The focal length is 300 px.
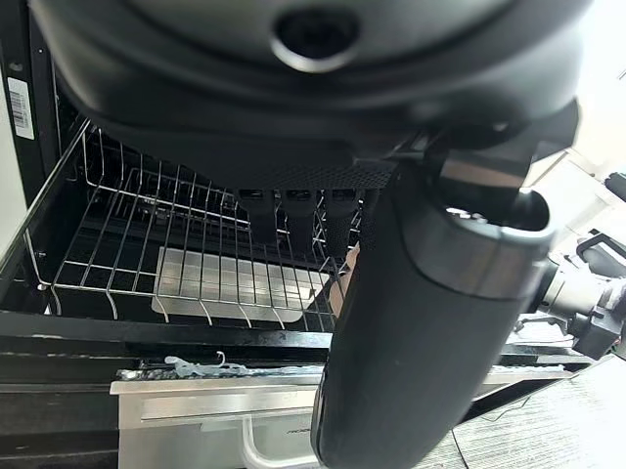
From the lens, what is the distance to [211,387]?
20.8 cm

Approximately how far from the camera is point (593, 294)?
298 mm

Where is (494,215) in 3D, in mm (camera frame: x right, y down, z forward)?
(36, -7, 64)

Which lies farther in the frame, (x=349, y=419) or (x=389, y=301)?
(x=349, y=419)

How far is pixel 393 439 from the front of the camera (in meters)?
0.087

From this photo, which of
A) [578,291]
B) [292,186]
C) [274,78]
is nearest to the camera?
[274,78]

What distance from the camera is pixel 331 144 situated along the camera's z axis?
0.064 meters

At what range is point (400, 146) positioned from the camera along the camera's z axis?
6.5 centimetres

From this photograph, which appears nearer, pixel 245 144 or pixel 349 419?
pixel 245 144

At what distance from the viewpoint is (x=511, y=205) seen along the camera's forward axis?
0.064 meters

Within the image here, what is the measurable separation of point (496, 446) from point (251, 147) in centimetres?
129.1

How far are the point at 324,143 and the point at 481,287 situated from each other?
45 mm

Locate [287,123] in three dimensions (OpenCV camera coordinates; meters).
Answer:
(-0.008, -0.024, 0.059)

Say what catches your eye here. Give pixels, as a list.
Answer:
- flat metal tray (236,283)

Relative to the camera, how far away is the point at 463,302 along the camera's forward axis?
0.209ft

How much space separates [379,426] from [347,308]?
3.7 centimetres

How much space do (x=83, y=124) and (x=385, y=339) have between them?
0.414 meters

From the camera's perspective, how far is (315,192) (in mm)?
130
